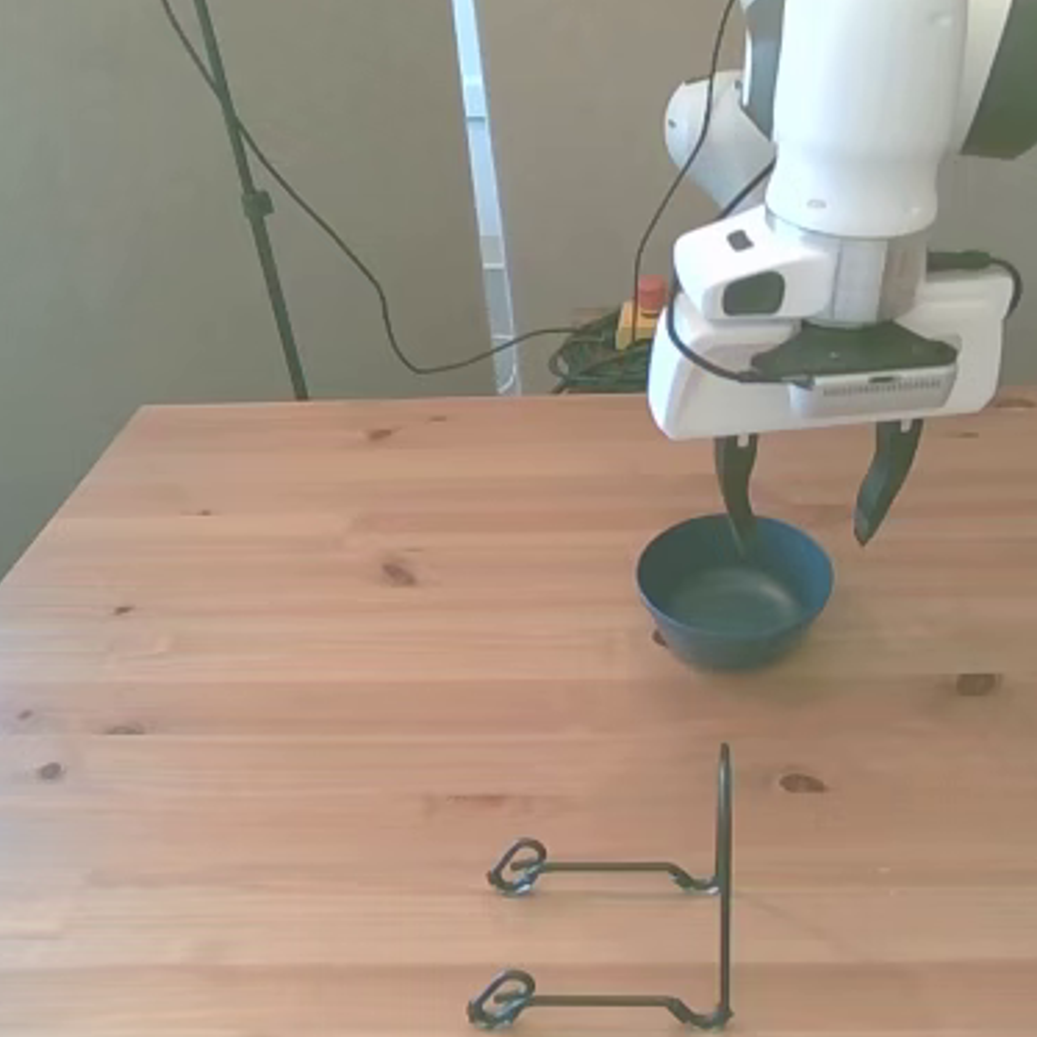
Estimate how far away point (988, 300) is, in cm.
59.1
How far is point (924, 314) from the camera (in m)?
0.587
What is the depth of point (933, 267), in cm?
58.6
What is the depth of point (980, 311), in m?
0.593
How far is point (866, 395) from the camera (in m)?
0.610
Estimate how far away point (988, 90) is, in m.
0.564
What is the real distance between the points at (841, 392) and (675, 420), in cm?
9.5
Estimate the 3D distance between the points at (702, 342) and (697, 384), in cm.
3.0
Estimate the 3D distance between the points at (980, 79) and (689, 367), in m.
0.210
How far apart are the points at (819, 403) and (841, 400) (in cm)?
1.3
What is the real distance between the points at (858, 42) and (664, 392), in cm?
19.7
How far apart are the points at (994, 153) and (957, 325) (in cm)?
9.7
